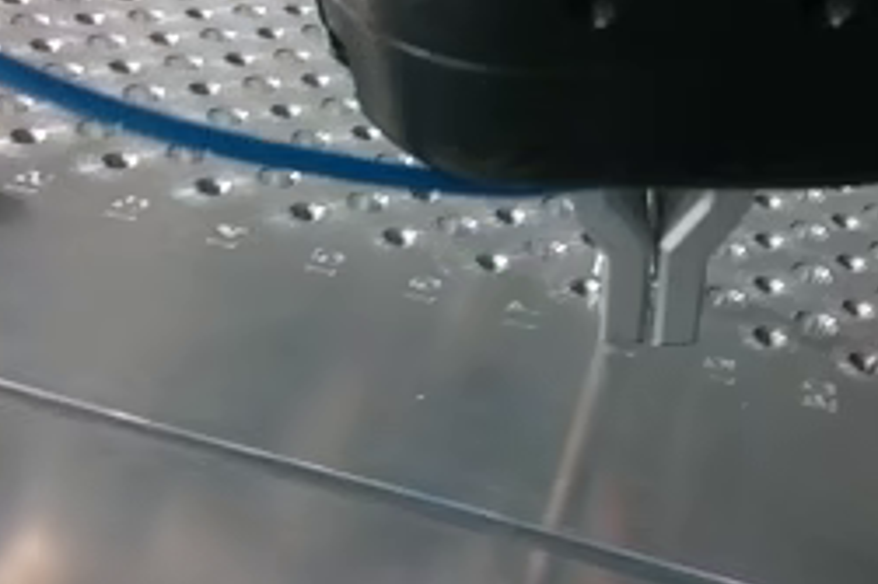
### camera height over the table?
12.4 centimetres

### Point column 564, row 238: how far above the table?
0.0 centimetres

